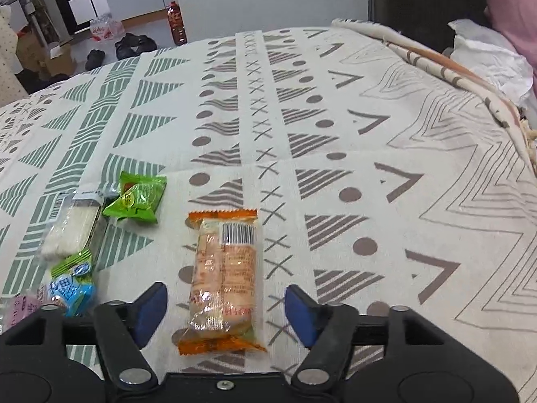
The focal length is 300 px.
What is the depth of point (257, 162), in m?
0.26
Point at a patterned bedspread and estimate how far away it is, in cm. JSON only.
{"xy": [389, 189], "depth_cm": 20.8}
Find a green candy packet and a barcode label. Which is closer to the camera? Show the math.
Green candy packet: at (140, 193), depth ≈ 23.0 cm
Barcode label: at (233, 231), depth ≈ 15.1 cm
Comparison: 15.1 < 23.0
Closer to the camera: barcode label
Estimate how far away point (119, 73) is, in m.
0.45
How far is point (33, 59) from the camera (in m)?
1.50
